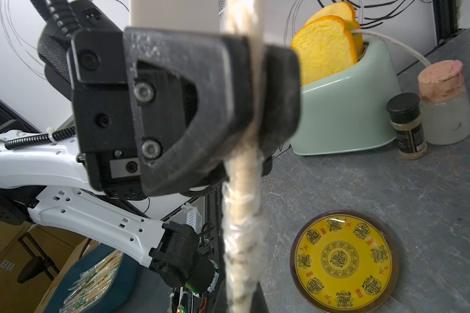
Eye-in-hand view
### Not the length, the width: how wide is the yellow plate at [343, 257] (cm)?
14.5 cm.

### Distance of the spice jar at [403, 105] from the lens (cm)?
31.7 cm.

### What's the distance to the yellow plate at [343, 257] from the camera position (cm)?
32.5 cm.

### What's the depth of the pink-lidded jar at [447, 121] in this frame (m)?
0.325 m.

